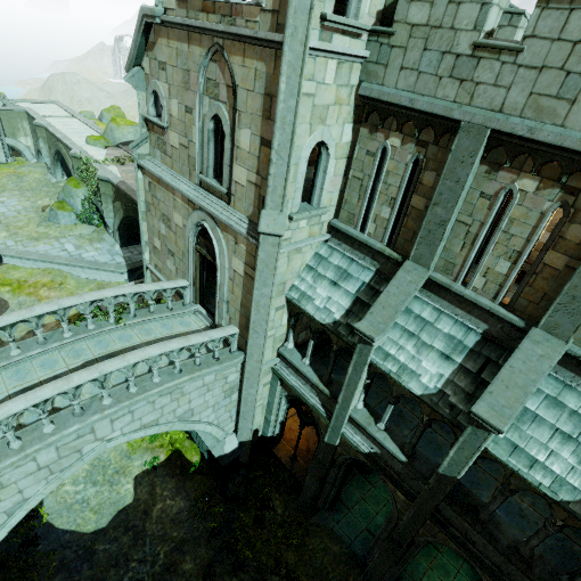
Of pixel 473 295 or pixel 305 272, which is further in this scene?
pixel 305 272

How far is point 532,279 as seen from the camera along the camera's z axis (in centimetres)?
780

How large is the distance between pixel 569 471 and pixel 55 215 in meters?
31.9

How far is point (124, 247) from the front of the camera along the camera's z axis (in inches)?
1036

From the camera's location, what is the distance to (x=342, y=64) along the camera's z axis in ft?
28.1

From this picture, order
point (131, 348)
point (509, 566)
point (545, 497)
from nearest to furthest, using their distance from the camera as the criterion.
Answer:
point (545, 497)
point (509, 566)
point (131, 348)

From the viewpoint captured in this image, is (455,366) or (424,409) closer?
(455,366)

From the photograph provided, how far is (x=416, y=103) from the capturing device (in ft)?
27.1

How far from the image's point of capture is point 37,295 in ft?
73.3

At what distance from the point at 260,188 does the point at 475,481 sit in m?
10.6

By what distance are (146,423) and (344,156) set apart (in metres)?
9.60

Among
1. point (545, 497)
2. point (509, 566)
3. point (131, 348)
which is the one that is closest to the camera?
point (545, 497)

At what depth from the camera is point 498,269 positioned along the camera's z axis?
8.24 metres

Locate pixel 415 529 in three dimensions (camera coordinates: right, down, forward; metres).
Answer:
(3.58, 6.85, 10.37)

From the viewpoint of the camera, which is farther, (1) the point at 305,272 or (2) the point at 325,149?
(1) the point at 305,272

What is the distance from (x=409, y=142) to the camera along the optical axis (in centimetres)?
890

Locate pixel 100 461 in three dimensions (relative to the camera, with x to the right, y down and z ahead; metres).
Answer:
(-7.79, 7.06, 14.84)

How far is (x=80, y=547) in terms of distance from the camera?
40.7 ft

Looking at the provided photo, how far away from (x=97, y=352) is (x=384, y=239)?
30.2 feet

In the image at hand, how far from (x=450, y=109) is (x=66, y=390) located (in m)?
10.5

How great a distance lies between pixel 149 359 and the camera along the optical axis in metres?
9.73

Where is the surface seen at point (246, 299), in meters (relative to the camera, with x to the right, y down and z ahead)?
(-1.35, 0.27, 11.24)

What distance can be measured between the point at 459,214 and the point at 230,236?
6.18 m
